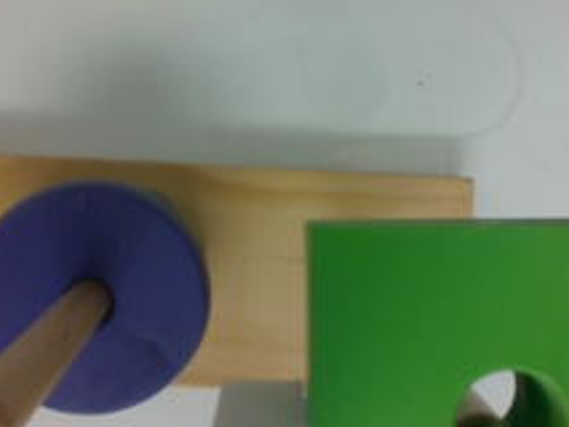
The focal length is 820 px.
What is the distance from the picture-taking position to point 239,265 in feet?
1.044

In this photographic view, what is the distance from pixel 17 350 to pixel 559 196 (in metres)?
0.234

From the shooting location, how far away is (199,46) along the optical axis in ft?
1.081

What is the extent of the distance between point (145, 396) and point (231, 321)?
5.3cm

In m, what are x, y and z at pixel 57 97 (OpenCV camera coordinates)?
(-0.091, -0.047, 0.329)

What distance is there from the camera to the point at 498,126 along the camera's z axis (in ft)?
1.105

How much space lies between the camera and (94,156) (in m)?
0.332

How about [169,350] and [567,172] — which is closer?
[169,350]

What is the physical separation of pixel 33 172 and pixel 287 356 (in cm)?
12.0

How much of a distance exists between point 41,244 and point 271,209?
90mm

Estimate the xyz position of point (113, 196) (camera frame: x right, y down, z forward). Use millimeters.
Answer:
(-55, -6, 264)

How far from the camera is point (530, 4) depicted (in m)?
0.333

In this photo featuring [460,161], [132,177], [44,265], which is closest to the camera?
[44,265]

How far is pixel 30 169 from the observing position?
313 mm

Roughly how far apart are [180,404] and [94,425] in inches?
1.42

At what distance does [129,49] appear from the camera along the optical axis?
328mm

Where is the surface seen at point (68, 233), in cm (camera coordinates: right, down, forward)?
(-7.0, 0.6, 26.5)

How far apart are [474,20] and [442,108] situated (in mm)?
38

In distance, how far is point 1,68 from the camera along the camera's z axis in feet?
1.073

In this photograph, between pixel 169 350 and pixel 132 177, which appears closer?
pixel 169 350

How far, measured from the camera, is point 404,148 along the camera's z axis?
336 mm

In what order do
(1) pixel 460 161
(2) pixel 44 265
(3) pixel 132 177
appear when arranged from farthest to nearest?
1. (1) pixel 460 161
2. (3) pixel 132 177
3. (2) pixel 44 265
